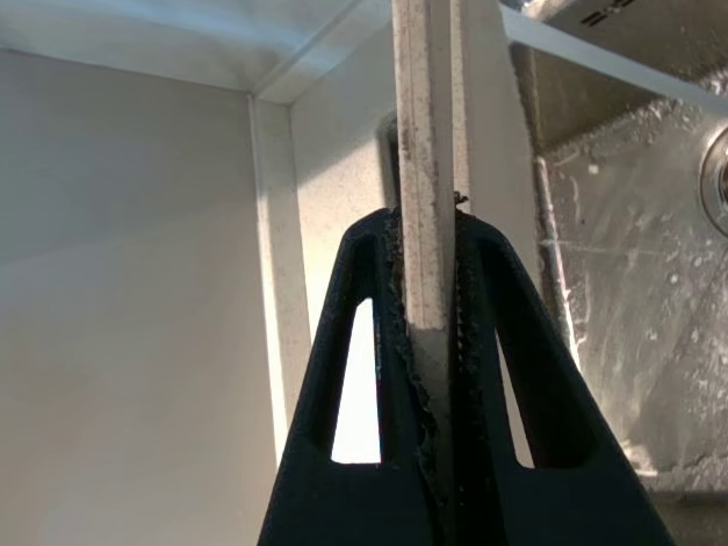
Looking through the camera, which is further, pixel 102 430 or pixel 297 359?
pixel 297 359

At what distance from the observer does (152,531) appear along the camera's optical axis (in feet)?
2.355

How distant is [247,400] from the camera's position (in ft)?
2.644

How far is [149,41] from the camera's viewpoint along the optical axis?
2.348ft

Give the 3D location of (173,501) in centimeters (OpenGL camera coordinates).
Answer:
(-18.7, -22.4, -73.6)

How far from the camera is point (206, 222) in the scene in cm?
79.9

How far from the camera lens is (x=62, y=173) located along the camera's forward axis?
714mm

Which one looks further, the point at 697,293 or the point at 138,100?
the point at 138,100

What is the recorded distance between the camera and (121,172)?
75.0 cm

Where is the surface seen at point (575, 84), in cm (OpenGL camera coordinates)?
(18.9, 16.9, -67.7)

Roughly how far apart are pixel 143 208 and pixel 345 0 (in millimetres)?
286

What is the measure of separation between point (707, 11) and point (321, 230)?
1.378 feet

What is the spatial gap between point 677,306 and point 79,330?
55.6 cm

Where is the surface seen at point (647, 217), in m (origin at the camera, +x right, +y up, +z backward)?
(0.272, 0.053, -0.731)

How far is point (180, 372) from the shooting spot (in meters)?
0.756

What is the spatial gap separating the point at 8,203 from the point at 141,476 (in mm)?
283

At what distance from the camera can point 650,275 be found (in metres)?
0.724

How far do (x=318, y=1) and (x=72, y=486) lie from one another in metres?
0.494

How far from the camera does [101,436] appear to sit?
696 mm

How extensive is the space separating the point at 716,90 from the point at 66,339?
632 millimetres
